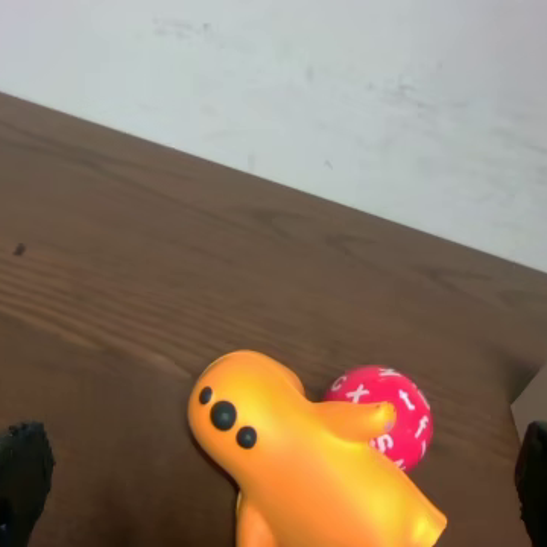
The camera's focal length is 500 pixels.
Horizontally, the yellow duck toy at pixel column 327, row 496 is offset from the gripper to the right.
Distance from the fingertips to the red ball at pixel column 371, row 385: 19 cm.
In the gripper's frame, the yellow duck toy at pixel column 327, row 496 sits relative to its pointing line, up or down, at 11 cm down.
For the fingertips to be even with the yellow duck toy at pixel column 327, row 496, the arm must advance 8 cm.
